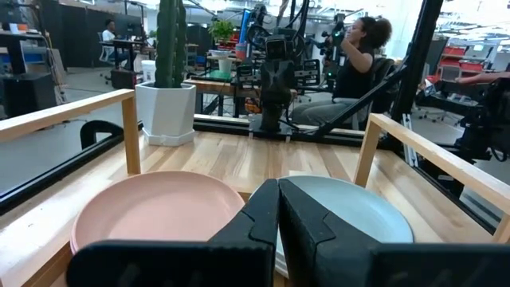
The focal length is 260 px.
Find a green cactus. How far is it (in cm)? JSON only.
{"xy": [170, 59], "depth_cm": 58.8}
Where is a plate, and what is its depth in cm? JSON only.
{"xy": [163, 206], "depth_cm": 36.4}
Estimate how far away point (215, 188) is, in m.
0.389
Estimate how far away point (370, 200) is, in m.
0.368
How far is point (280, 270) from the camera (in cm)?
28.6
